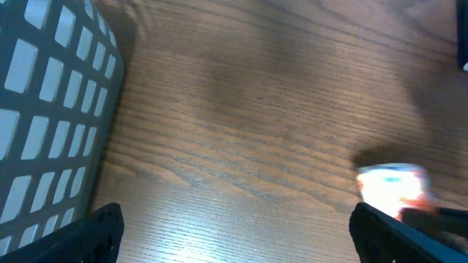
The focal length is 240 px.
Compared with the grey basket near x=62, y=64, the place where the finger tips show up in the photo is lower.
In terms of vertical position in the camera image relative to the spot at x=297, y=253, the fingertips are further up.
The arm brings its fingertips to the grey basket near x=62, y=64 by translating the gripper 10.9 cm left, 4.5 cm up and 8.2 cm forward.
